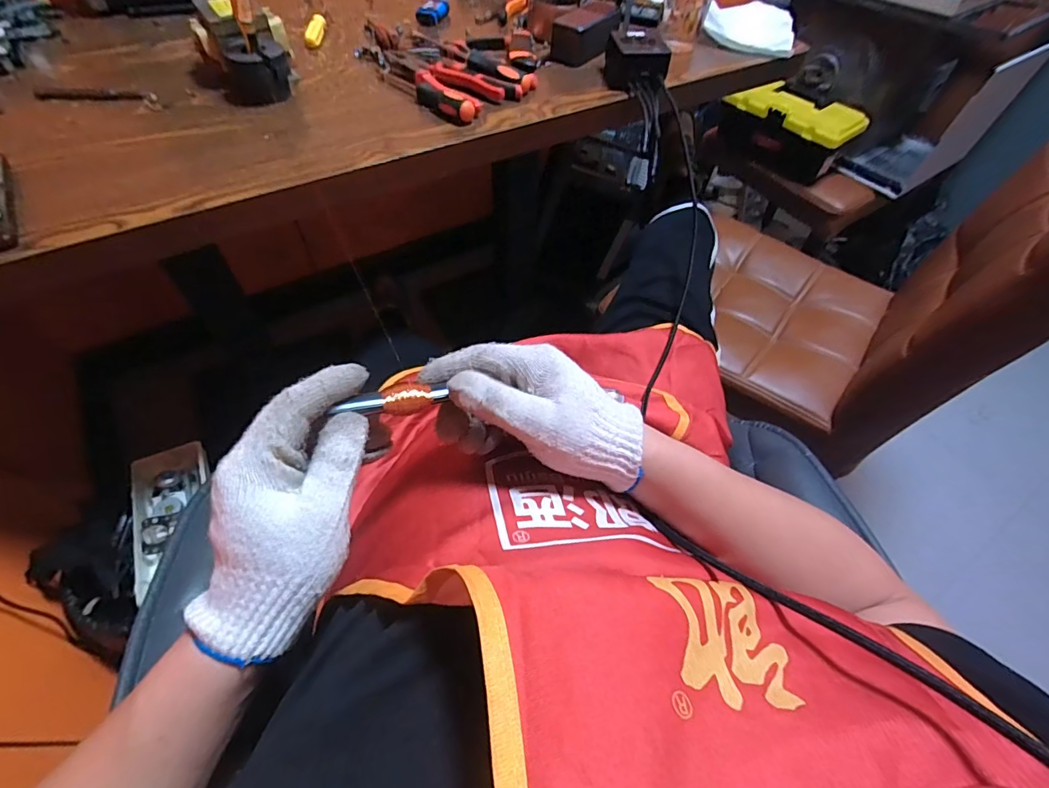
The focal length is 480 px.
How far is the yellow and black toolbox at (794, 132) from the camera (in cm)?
112.9
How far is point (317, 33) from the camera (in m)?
0.702
